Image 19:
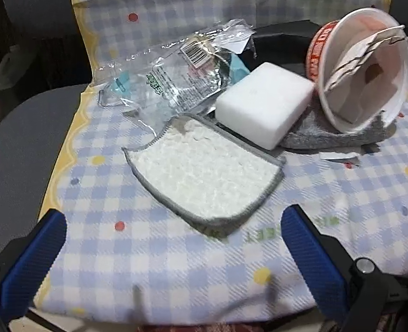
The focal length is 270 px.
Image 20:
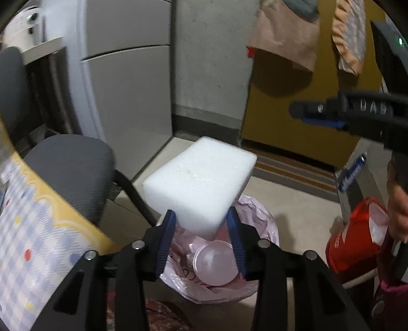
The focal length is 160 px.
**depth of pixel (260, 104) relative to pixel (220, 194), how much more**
65.7 cm

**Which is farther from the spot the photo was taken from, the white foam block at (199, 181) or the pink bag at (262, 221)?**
the pink bag

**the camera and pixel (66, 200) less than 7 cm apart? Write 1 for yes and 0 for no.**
0

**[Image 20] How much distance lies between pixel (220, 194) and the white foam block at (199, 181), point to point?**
2.0 cm

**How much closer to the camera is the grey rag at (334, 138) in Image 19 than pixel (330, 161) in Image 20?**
57.5 cm

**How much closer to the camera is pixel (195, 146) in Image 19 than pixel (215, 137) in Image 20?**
78.7 cm

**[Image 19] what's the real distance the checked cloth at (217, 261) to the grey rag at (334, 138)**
16.9 cm

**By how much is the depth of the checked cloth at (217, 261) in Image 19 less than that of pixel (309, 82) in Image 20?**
39.8 cm

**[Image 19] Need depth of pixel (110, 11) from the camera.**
35.4 cm

